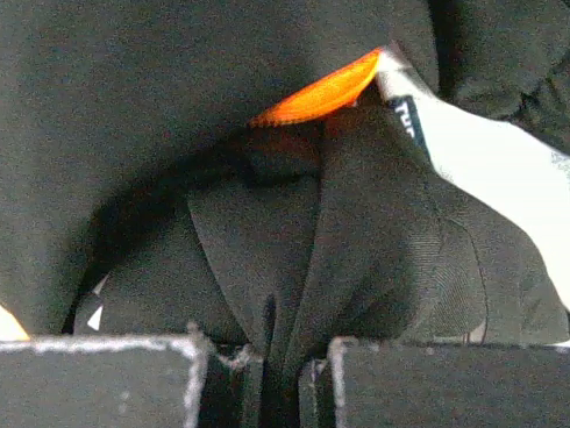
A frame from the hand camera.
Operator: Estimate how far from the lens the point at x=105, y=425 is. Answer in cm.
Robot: approximately 3.1 cm
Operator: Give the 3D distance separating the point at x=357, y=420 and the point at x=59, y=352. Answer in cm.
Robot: approximately 2.2 cm
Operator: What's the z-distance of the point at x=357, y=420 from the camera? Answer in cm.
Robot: approximately 3.1 cm
